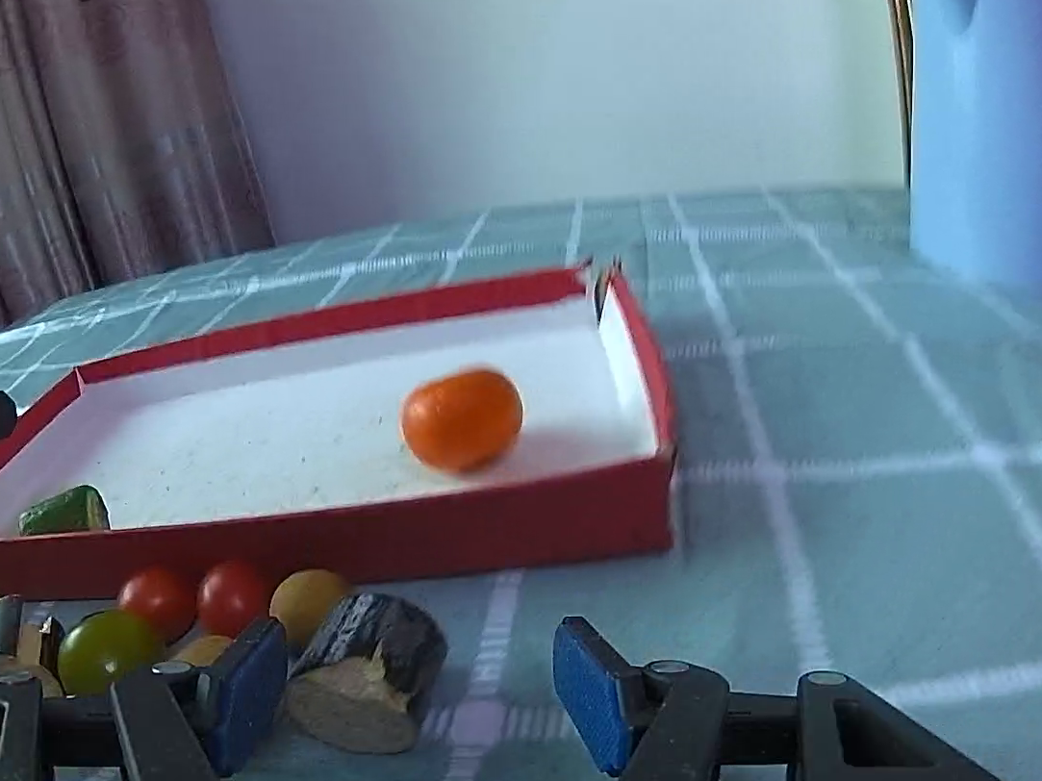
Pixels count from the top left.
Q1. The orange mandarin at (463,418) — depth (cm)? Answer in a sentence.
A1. The distance between the lens and the orange mandarin at (463,418) is 25.6cm.

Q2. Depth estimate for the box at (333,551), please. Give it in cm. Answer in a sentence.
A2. The box at (333,551) sits 22.0cm from the camera.

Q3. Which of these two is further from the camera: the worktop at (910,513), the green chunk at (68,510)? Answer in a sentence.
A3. When the worktop at (910,513) and the green chunk at (68,510) are compared by camera distance, the farther is the green chunk.

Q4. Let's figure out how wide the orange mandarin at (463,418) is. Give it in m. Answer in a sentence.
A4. To grasp the orange mandarin at (463,418), the gripper must open about 0.046m.

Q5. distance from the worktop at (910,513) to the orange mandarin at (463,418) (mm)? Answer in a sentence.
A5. Measured in 3D, the distance from the worktop at (910,513) to the orange mandarin at (463,418) is 161mm.

